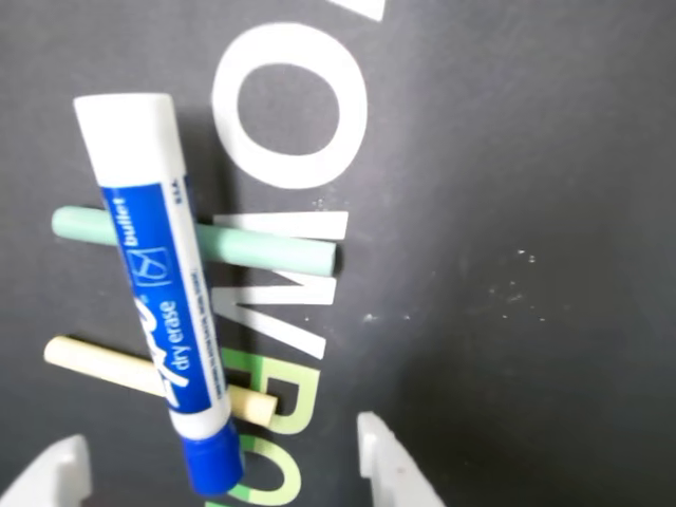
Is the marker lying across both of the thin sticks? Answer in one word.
Yes

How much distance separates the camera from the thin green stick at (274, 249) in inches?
3.8 inches

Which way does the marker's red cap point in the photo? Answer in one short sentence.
The marker's cap is blue, not red, and it points toward the bottom of the photo.

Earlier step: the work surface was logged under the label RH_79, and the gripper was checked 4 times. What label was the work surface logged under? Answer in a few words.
RH_79

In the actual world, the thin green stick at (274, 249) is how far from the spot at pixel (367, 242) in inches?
1.0 inches

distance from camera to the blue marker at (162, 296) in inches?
3.4 inches

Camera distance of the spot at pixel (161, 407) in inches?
5.5 inches

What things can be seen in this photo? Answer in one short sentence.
There is a blue and white dry erase marker, a pale green stick, a pale yellow stick, a dark surface with printed letters, and two pale gripper tips.

